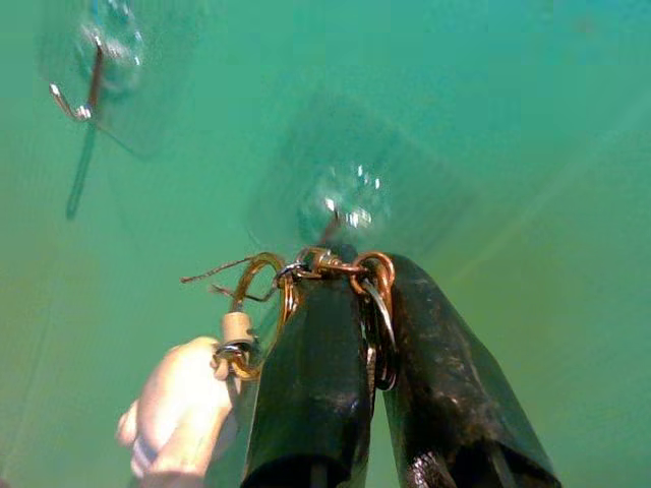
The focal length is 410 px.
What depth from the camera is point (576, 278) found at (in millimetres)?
115

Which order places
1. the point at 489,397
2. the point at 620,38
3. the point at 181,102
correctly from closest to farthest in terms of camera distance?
the point at 489,397 → the point at 620,38 → the point at 181,102

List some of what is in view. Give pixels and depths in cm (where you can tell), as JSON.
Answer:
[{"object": "pale charm", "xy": [182, 406]}, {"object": "keys", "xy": [382, 266], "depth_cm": 9.2}]

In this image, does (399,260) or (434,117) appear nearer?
(399,260)

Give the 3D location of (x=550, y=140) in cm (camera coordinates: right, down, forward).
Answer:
(6.0, -2.6, 10.7)

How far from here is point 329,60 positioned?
126 millimetres

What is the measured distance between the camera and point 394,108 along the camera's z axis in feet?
0.399

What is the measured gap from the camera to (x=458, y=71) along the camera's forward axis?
112 mm

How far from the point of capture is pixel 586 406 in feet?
0.399

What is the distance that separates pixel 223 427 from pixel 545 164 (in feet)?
0.369

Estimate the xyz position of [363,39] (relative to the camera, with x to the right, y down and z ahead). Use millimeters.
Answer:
(12, -59, 120)

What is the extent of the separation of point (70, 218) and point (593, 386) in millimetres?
227

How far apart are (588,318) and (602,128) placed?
0.053m

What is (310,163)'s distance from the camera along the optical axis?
13.8 cm

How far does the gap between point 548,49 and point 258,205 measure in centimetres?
10.1

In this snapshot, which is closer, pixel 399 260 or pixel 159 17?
pixel 399 260

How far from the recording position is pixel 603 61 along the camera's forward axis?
0.098 metres

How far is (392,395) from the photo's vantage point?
2.82 inches
